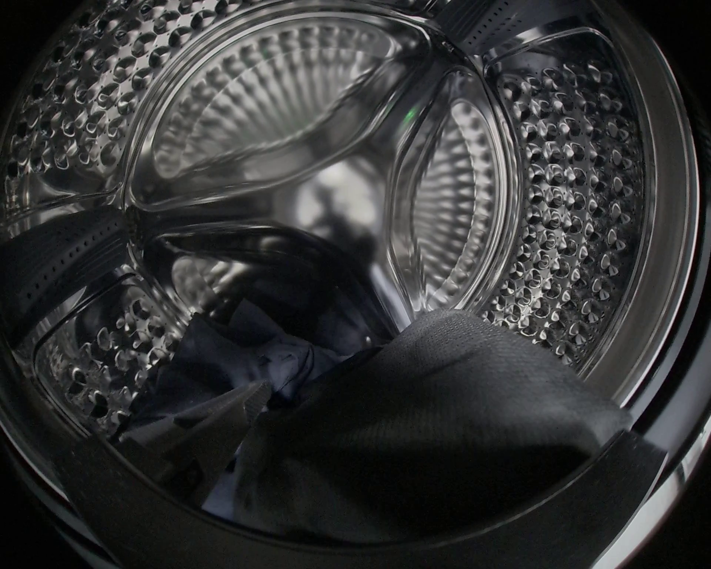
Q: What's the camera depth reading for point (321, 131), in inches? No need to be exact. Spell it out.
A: five inches
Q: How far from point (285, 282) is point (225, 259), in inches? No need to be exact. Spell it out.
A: three inches
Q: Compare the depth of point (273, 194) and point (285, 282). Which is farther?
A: point (285, 282)
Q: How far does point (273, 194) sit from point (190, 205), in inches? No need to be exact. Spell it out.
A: four inches
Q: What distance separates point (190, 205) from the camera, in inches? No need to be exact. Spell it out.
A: six inches
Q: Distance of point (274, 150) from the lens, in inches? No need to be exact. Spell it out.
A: five inches
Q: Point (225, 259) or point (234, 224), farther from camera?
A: point (225, 259)
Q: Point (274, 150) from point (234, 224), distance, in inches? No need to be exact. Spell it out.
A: three inches
